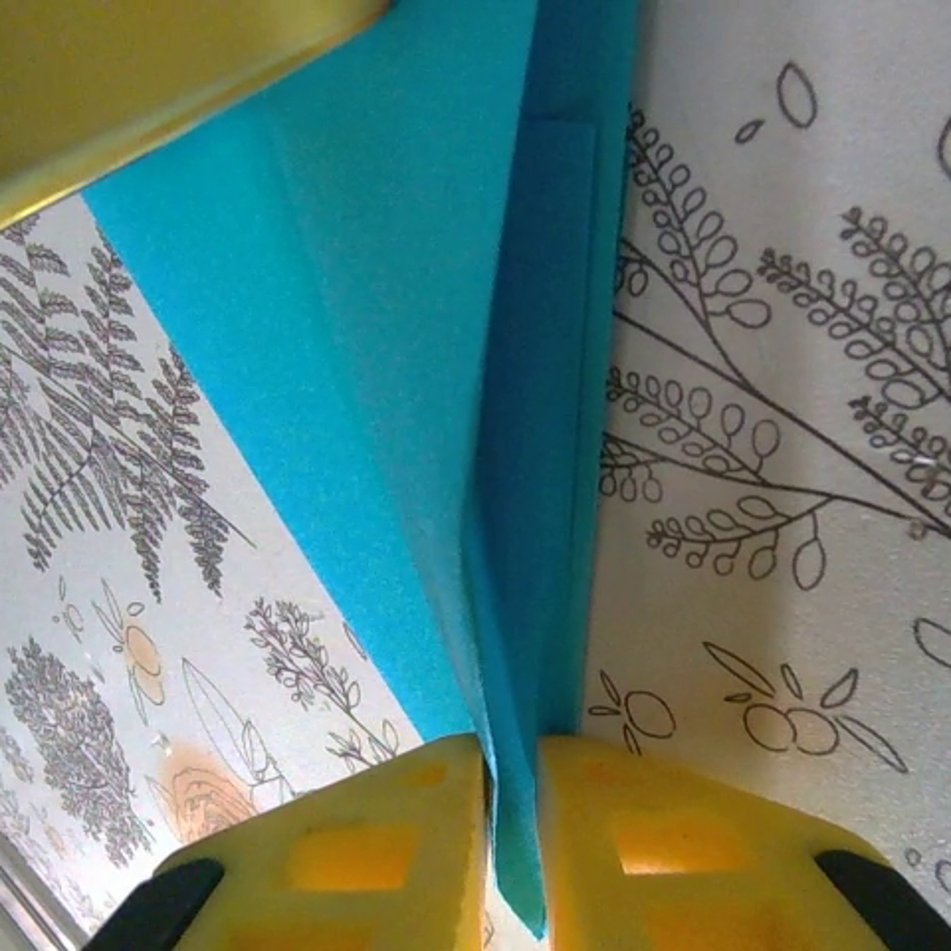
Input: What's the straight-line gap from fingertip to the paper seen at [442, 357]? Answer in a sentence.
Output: Distance from the claw tips to the paper seen at [442, 357] is estimated at 51mm.
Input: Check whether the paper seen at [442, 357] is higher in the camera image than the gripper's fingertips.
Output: Yes.
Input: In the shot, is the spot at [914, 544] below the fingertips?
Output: No.
